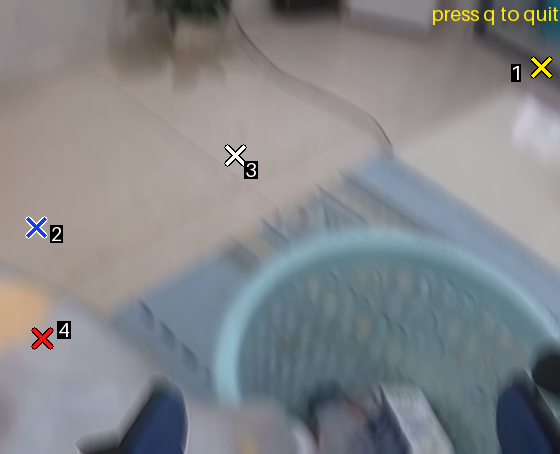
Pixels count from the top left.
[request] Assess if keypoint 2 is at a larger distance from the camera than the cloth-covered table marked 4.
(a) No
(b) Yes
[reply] b
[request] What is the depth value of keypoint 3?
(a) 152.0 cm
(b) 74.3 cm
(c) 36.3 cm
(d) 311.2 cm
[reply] a
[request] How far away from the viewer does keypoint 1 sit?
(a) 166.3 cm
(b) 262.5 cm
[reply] b
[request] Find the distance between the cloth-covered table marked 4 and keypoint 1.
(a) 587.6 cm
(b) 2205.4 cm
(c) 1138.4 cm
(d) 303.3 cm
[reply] d
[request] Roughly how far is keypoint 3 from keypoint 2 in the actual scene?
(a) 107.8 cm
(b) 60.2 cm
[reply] b
